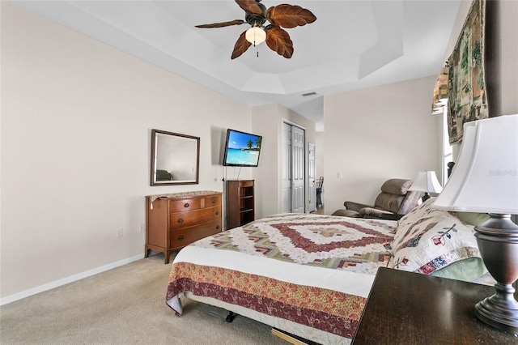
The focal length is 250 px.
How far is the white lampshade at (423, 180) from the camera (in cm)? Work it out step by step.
Opposite edges: (408, 189), (442, 189)
Actual span ≈ 36.7 cm
Span in the image = 442 - 408 = 34 px
Depth = focal length × actual span / span in the image = 250 × 36.7 / 34 = 269.9 cm
